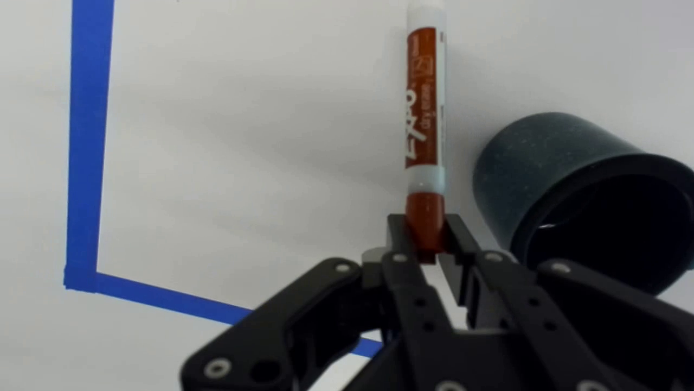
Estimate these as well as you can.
(1) Estimate the distance from the camera to the white table seen at <243, 162>. Give it in mm.
Solution: 282 millimeters, roughly.
(2) From this vantage point, how far off is the dark teal cup seen at <542, 158> in mm?
Solution: Around 222 millimeters.
(3) What is the depth value of point <166, 124> in mm?
Solution: It's roughly 269 millimeters from the lens.
(4) Not the pixel distance, the real one: how far is the dark teal cup seen at <542, 158> from the white table seen at <243, 162> in mm?
Solution: They're about 192 millimeters apart.
(5) Checking: how far is point <543, 351> from my camera right now in mm?
Solution: It's about 79 millimeters away.
(6) Distance between point <676, 187> and point <223, 96> please
Give it in mm.
Solution: I get 256 millimeters.
(7) What depth would a depth sensor at the camera report for point <65, 371> in mm?
Solution: Its depth is about 389 millimeters.
(8) Now find how far point <543, 351> is from point <204, 197>. Give it in mm.
Solution: approx 263 millimeters
